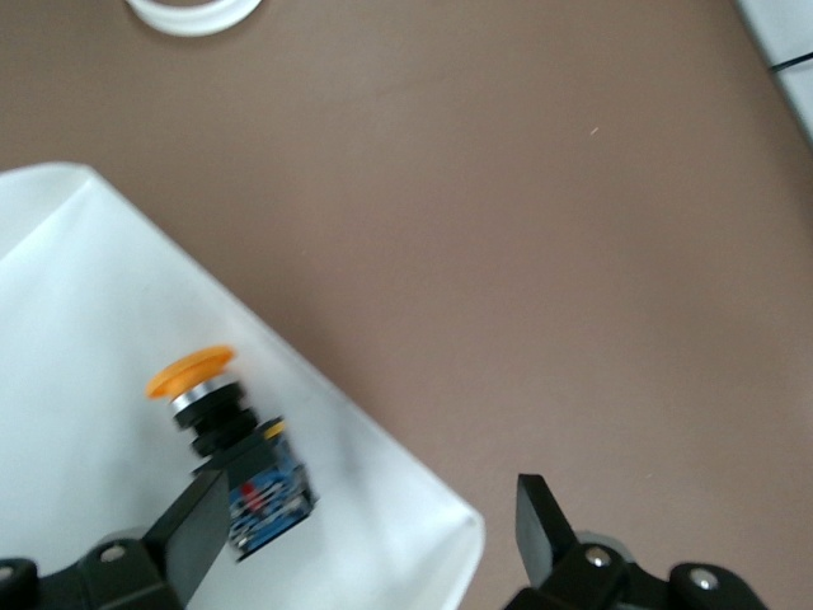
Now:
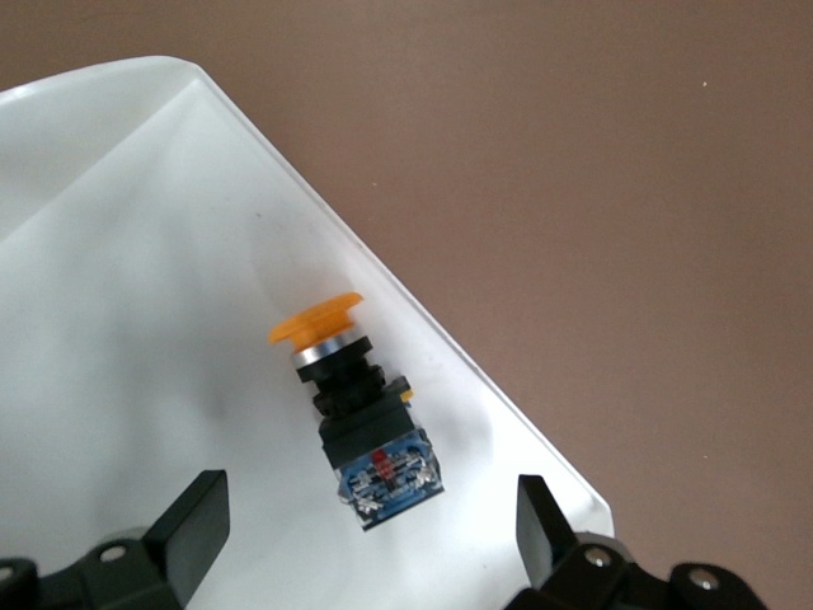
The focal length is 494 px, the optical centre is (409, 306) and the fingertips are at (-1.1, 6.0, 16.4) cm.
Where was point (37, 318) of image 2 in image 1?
out of view
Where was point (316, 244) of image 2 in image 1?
[200, 308]
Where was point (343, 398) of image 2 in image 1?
[212, 439]
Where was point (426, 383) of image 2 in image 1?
[303, 421]
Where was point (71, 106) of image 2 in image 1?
out of view
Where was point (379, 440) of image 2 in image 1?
[245, 474]
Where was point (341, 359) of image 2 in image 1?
[208, 403]
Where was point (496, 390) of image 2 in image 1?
[369, 421]
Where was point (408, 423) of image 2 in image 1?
[271, 457]
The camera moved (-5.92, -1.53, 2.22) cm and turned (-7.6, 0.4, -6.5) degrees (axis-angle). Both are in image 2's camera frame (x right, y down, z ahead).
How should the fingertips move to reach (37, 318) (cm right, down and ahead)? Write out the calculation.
Same point in image 1: out of view, so can't triangulate
Estimated depth ≈ 19.9 cm
Right of the camera ≈ -15.2 cm
Down from the camera ≈ 0.5 cm
From the fingertips = (right, down, depth) − fingertips = (-15.2, 0.5, 19.9) − (-1.1, 6.0, 16.4) = (-14.1, -5.5, 3.5) cm
Between the fingers? no
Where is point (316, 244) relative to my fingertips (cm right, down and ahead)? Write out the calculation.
Same point in image 1: (200, 308)
Lens distortion: small
Without the rotation = (200, 308) rotated by (7.6, -0.4, 6.5) degrees = (198, 218)
Shift in x = 198 − 316 = -118 px
Pixels from centre = 198 − 409 = -211 px
Depth = (focal length × move right − pixels from centre × move ahead) ÷ shift = (494 × (-5.92) − (-211) × 2.22) ÷ (-118) = (-2924.48 − (-468.42)) ÷ (-118) = -2456.06 ÷ (-118) = 20.8 cm
Right of the camera = (x − centre x) × depth ÷ focal length = (316 − 409) × 20.8 ÷ 494 = -3.9 cm
Down from the camera = (y − centre y) × depth ÷ focal length = (244 − 306) × 20.8 ÷ 494 = -2.6 cm
From the fingertips = (right, down, depth) − fingertips = (-3.9, -2.6, 20.8) − (-1.1, 6.0, 16.4) = (-2.8, -8.6, 4.4) cm
Between the fingers? no
